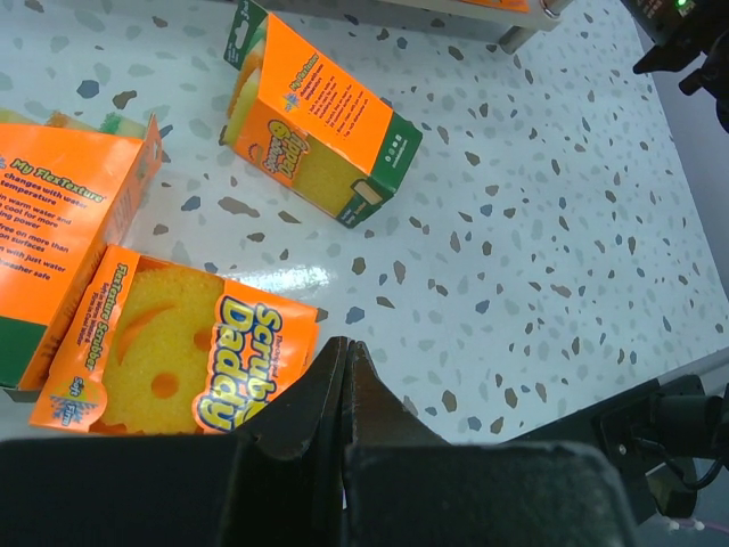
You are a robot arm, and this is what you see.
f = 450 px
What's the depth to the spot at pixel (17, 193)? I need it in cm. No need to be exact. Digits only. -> 21
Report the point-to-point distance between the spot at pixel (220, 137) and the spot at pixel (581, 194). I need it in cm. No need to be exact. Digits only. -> 42
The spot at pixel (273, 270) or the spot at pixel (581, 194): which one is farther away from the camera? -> spot at pixel (581, 194)
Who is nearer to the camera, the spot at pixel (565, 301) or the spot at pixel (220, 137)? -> spot at pixel (220, 137)
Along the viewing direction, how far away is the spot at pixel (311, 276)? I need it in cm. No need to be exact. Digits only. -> 35
